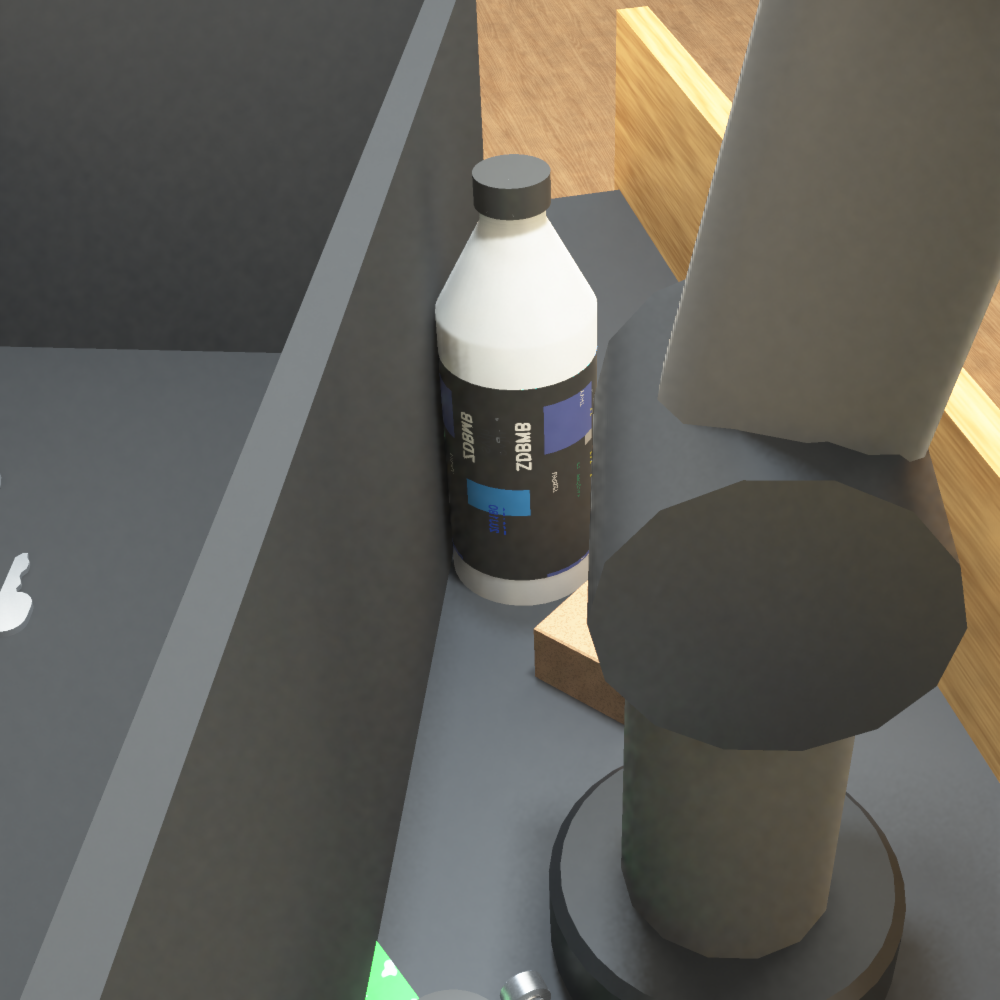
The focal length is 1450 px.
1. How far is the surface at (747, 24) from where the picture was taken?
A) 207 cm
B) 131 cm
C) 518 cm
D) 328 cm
D
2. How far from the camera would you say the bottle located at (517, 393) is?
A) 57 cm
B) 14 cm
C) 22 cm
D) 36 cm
A
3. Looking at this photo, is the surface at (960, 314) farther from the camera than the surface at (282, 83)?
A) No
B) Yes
A
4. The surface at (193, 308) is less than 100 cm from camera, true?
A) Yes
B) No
A
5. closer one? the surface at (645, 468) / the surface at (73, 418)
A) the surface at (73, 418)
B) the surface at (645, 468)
B
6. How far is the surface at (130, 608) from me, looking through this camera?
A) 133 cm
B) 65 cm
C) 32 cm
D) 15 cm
B
